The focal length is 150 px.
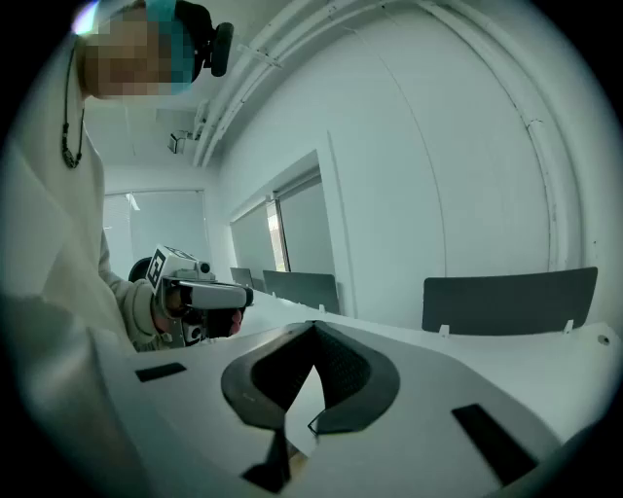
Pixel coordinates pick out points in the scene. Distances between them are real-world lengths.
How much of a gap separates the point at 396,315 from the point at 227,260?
2.560 m

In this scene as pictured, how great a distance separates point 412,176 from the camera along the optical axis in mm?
554

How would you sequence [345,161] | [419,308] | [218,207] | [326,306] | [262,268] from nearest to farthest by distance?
1. [419,308]
2. [345,161]
3. [326,306]
4. [262,268]
5. [218,207]

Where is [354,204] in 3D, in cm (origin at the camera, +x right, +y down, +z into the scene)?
(22.1, -24.1, 75.2)

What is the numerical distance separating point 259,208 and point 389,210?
1.514 meters

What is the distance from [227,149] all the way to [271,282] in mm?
2286

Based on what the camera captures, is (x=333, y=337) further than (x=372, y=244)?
No

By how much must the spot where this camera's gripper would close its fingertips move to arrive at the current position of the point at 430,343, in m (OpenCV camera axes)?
(0.468, 0.318, 0.317)

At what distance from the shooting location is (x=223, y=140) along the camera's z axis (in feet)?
6.641

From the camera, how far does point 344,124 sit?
701mm

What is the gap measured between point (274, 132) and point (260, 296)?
154.8cm

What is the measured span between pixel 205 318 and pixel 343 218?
749mm

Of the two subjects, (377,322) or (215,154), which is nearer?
(377,322)

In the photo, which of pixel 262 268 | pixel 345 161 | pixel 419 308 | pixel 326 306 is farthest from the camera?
pixel 262 268

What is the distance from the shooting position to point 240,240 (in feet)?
7.134

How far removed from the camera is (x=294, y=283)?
3.389 feet

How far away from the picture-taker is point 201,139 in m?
1.430

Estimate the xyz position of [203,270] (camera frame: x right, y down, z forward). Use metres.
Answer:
(-0.200, 0.039, 0.229)

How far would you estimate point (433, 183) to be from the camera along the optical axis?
0.502m

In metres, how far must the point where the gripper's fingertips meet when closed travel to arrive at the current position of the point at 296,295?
0.989

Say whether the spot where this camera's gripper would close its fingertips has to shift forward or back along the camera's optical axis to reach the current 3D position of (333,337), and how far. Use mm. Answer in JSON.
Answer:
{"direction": "back", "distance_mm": 24}

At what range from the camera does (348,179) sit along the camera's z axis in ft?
2.468

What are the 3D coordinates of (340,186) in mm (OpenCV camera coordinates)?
(152, -361, 788)

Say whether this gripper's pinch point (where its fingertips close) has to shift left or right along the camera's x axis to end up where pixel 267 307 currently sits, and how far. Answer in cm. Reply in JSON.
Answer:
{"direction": "left", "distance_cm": 35.1}

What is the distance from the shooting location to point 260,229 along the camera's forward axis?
68.82 inches

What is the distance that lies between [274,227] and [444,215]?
57.71 inches

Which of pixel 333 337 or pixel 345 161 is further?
pixel 345 161
